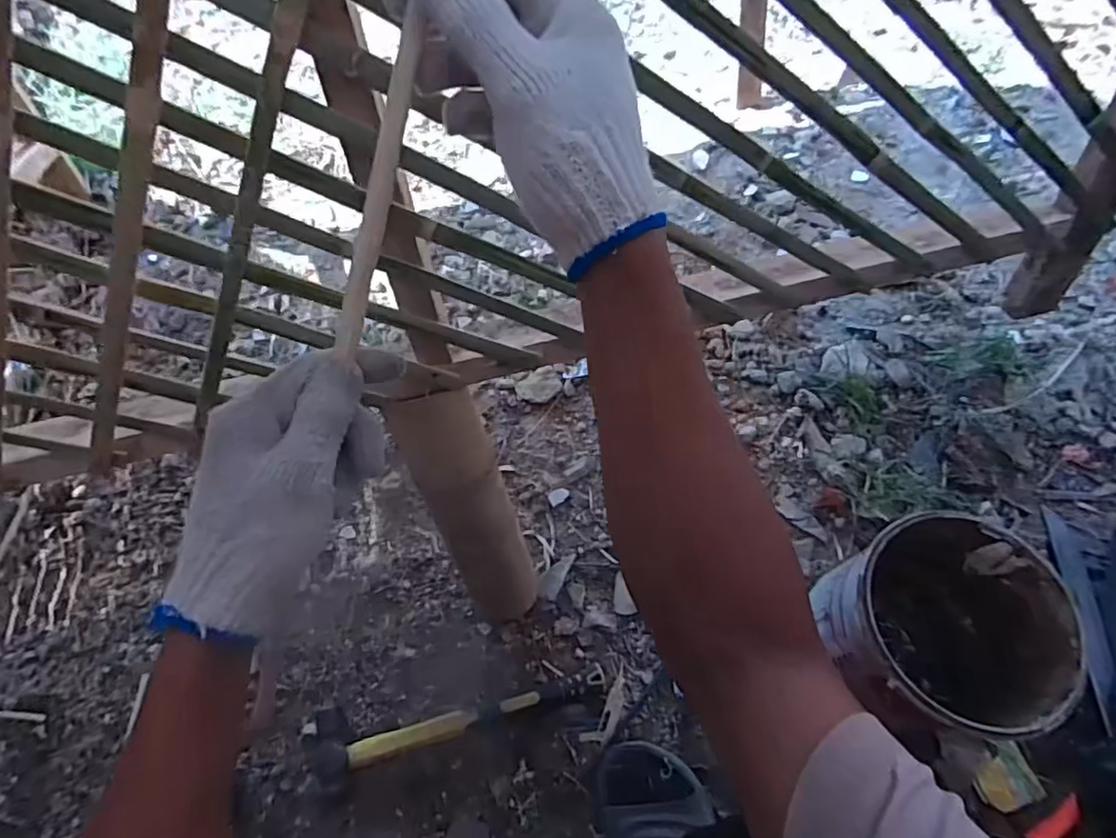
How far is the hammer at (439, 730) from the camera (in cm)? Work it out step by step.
Edge pixels: (311, 766), (604, 689)
Actual span across the view ≈ 32.8 cm
Span in the image = √((604 − 311)² + (766 − 689)²) = 303 px
Focal length ≈ 610 px
Distance from the camera = focal length × actual span / span in the image = 610 × 32.8 / 303 = 66.0 cm
